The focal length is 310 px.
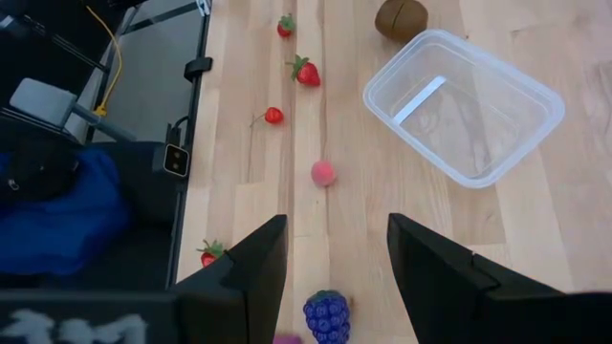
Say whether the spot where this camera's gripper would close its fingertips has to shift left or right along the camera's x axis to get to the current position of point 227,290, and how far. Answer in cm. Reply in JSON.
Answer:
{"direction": "left", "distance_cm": 2.5}

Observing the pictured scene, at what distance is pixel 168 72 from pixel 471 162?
2.00m

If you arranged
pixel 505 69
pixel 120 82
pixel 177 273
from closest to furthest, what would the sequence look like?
pixel 505 69
pixel 177 273
pixel 120 82

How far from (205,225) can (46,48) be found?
224.5 centimetres

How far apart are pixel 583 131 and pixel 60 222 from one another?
96.3 cm

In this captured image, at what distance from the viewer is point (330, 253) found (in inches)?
14.76

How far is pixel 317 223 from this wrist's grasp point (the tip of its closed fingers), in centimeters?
28.7

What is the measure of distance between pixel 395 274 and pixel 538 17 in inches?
16.57

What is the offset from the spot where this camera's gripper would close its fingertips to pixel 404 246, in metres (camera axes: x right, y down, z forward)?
(0.017, 0.002, -0.021)

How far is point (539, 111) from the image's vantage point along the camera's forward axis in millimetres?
328

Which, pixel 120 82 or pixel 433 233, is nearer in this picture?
pixel 433 233

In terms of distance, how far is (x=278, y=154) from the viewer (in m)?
0.44

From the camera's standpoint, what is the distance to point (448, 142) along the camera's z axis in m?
0.36

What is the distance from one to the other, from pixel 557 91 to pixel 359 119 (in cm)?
21.9

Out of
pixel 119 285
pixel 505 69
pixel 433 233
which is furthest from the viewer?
pixel 119 285

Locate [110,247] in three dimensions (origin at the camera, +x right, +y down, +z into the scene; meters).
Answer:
(-0.510, 0.189, 0.796)

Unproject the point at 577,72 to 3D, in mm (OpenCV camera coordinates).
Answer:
(291, -110, 330)

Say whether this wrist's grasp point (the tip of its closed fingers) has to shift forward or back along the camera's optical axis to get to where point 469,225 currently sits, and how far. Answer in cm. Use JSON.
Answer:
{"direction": "forward", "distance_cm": 21.9}

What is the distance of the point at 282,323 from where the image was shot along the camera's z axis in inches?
14.67

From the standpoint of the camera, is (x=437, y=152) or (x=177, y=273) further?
(x=177, y=273)

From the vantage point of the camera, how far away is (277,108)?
1.534 feet

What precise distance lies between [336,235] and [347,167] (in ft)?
0.29

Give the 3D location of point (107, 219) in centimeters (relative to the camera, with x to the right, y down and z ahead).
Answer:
(-51.0, 11.5, 78.5)

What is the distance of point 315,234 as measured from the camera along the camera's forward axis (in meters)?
0.39

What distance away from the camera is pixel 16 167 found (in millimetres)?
636

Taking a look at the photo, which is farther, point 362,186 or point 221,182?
point 221,182

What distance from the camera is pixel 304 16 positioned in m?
0.50
